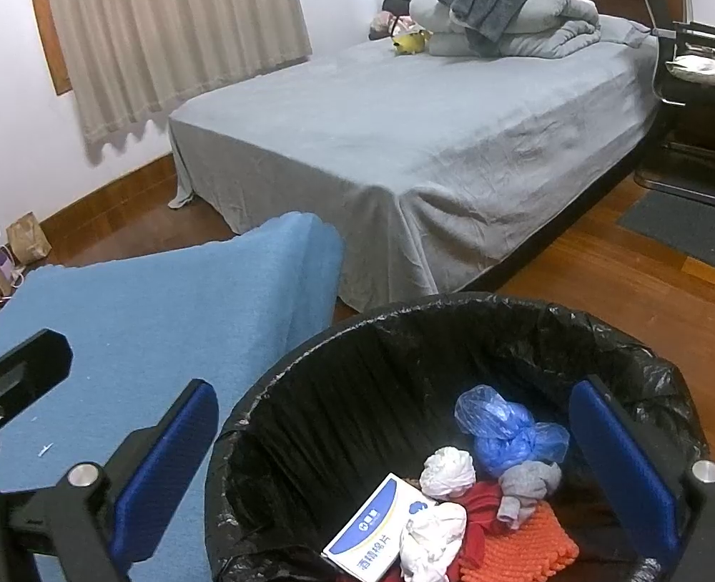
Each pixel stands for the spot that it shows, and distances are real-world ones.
The straight-line distance between the point at 302,135 and the point at 457,288 is 1.8 feet.
The distance between the lens and the point at 218,219 is 6.1 feet.
Measured from the camera, the point at 205,18 is 7.1 feet away.
Along the camera's viewing axis, the point at 517,1 is 4.2 feet out.
From the point at 149,235 to the point at 205,18 it is 4.5 feet.
The camera is separated from the point at 149,235 by 6.4 feet.
